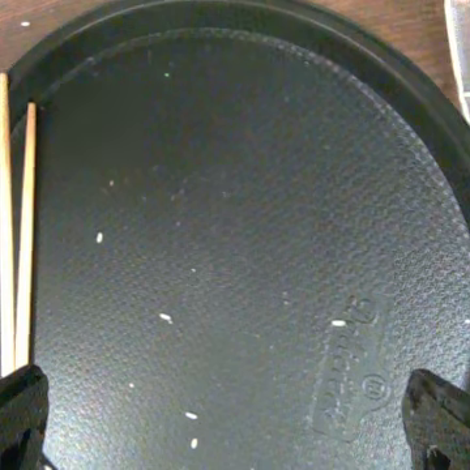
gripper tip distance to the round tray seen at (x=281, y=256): 148mm
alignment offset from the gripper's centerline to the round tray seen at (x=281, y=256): right 31mm / down 39mm
